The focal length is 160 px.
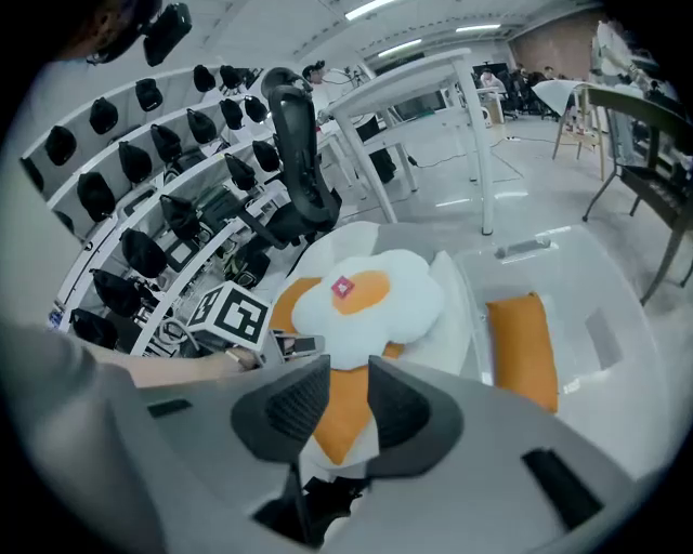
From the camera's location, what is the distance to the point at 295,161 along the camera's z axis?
59.7 centimetres

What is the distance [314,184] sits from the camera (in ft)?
2.483

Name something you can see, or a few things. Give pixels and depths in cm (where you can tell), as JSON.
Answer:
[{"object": "bin", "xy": [606, 315]}, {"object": "seat", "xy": [290, 223], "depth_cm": 80.2}]

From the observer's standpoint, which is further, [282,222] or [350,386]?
[282,222]

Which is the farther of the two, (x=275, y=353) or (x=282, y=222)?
(x=282, y=222)

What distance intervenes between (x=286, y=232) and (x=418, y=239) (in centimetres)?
65.4

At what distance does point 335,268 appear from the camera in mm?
440

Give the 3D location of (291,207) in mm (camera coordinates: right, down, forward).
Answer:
(-409, -485, 1043)

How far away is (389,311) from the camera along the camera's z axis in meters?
0.287

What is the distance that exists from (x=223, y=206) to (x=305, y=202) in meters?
0.625

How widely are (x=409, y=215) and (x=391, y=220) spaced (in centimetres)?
33.0

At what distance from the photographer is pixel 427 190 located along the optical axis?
4.055 ft

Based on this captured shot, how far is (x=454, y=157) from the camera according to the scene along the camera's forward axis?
145.1 cm

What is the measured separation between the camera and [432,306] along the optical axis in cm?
26.5

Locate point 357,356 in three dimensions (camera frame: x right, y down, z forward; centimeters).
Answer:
(1.2, 13.6, 26.4)

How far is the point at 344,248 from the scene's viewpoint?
72.3 centimetres

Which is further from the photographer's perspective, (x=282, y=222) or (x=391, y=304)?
(x=282, y=222)

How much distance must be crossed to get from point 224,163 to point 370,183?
102.1 centimetres
